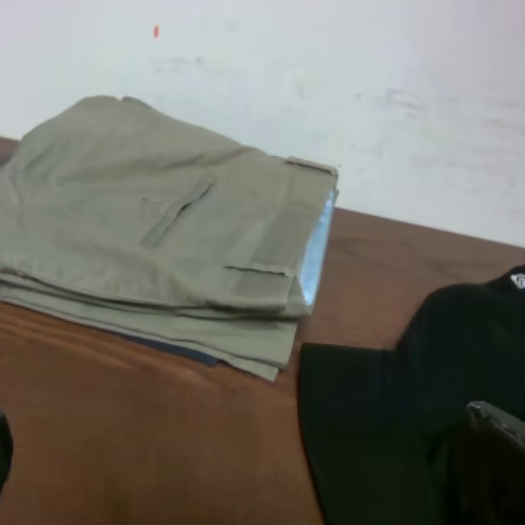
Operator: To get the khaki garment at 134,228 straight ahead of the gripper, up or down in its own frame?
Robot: down
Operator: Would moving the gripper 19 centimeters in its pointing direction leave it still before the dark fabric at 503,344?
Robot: yes
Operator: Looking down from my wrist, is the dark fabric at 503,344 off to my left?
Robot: no
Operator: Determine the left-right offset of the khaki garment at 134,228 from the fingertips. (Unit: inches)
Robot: left by 3.0 inches
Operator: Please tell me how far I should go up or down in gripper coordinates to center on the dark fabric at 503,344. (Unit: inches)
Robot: down by 6.4 inches
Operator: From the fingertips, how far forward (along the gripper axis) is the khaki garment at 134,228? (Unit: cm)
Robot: 27.3 centimeters
